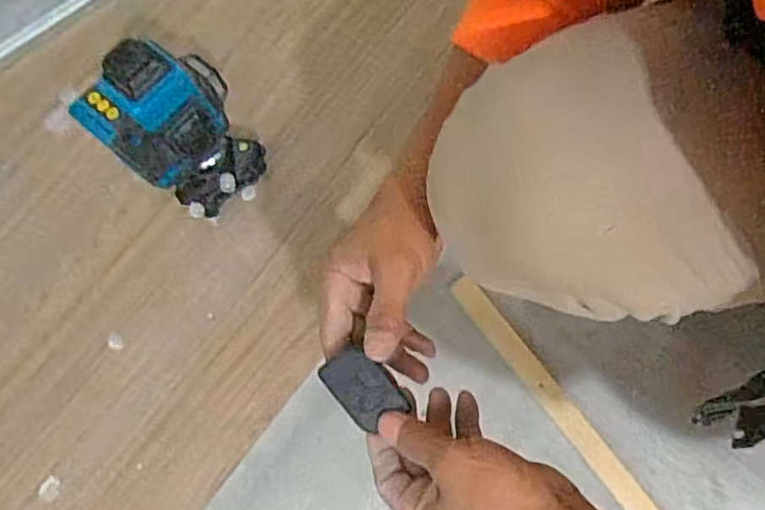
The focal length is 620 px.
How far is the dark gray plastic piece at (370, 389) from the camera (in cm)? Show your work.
Opposite edges: (347, 345), (401, 413)
Actual span ≈ 5.6 cm
Span in pixels = √((401 − 347)² + (413 − 345)²) = 87 px
Depth = focal length × actual span / span in pixels = 620 × 5.6 / 87 = 39.9 cm
